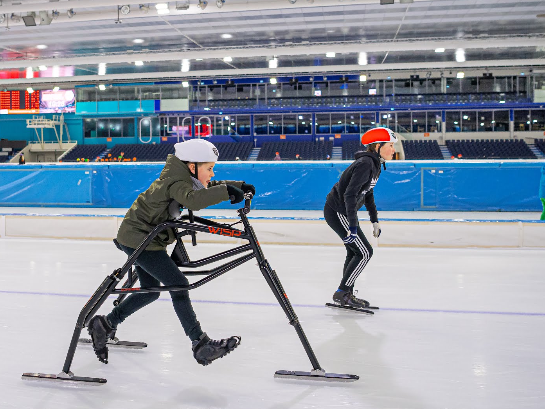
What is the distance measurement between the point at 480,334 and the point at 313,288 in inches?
81.0

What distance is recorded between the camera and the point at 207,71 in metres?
28.1

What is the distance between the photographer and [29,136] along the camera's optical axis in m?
41.3

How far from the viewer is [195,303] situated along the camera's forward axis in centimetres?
504

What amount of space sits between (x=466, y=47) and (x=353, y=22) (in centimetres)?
436

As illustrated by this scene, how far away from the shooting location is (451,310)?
4.67 meters

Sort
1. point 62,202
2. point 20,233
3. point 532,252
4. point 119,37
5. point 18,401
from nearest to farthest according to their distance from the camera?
point 18,401 < point 532,252 < point 20,233 < point 62,202 < point 119,37

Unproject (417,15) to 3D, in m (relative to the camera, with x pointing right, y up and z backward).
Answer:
(5.12, 6.67, -18.17)

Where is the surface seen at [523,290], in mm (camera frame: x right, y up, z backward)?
(2628, -902, -5432)

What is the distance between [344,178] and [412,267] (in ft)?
8.75

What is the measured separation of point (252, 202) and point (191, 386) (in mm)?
9831

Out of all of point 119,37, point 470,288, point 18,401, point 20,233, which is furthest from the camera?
point 119,37

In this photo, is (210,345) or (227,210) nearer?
(210,345)

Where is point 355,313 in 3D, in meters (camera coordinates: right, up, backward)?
(0.75, -0.98, -4.72)

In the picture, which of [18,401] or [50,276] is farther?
[50,276]

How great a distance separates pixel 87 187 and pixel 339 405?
39.9 feet

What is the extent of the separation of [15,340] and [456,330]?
336 cm

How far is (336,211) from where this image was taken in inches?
190

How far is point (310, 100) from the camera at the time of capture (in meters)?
35.6

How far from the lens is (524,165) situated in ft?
40.6

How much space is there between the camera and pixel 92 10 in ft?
57.6

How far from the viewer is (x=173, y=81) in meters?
37.1

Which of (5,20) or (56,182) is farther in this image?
(5,20)
